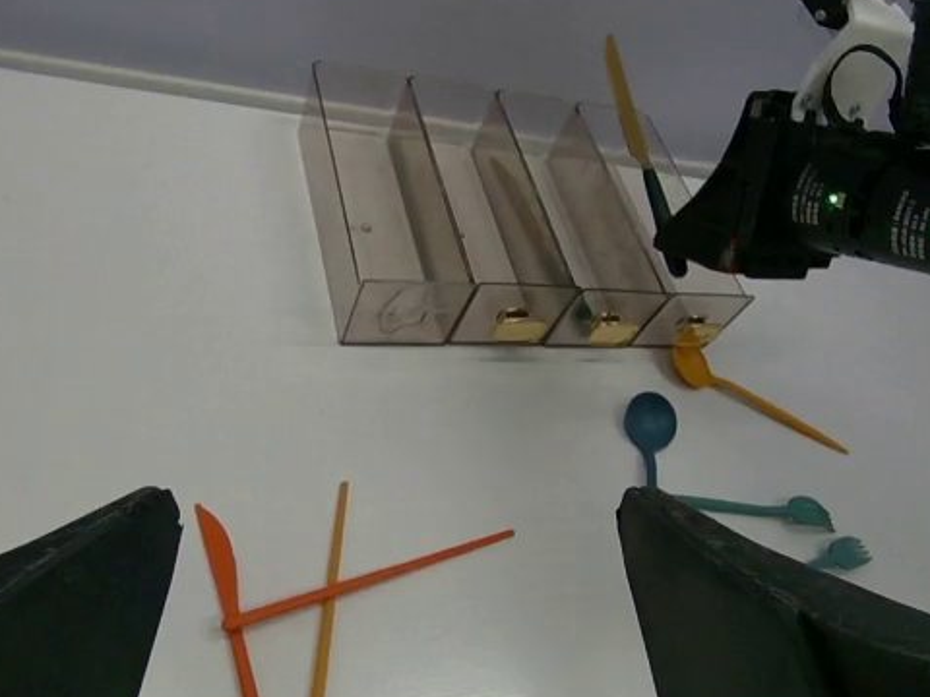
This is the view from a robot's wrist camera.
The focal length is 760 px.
(1) After the wrist spins the camera 180 degrees about its viewing axis, where does the blue spoon located at (650, 423) appear, left or right? Return JSON.
Solution: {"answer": "left"}
(2) After a quarter turn clockwise of the image, which of the orange-red stick located at (233, 620) or the blue spoon located at (650, 423) lies closer to the left edge? Return JSON.
Solution: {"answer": "the orange-red stick"}
(3) To slide the blue spoon located at (650, 423) toward the orange-red stick located at (233, 620), which way do I push it, left or right, from the camera's view? Return JSON.
Solution: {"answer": "left"}
(4) From the camera's view, which way should the gripper move to reach the orange-red stick located at (233, 620): right or left? Return JSON.
Solution: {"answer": "left"}
